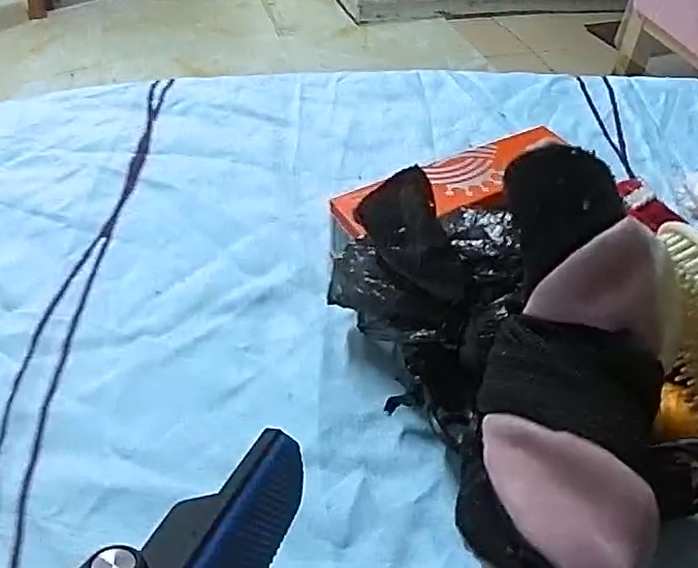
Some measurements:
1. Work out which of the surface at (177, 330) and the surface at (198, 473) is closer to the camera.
The surface at (198, 473)
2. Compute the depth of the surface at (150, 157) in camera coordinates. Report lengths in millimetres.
239 millimetres
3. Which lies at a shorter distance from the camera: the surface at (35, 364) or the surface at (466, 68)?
The surface at (35, 364)
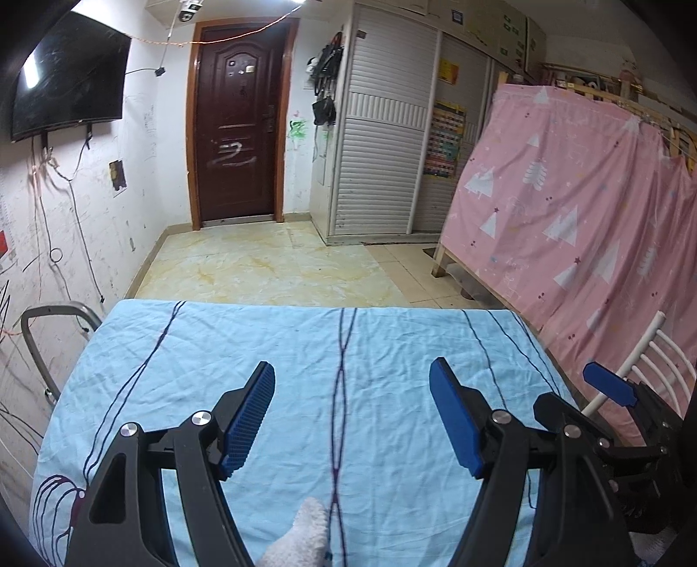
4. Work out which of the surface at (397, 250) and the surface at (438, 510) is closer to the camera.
The surface at (438, 510)
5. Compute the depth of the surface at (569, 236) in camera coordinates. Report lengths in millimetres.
958 millimetres
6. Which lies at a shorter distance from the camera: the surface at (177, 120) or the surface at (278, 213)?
The surface at (177, 120)
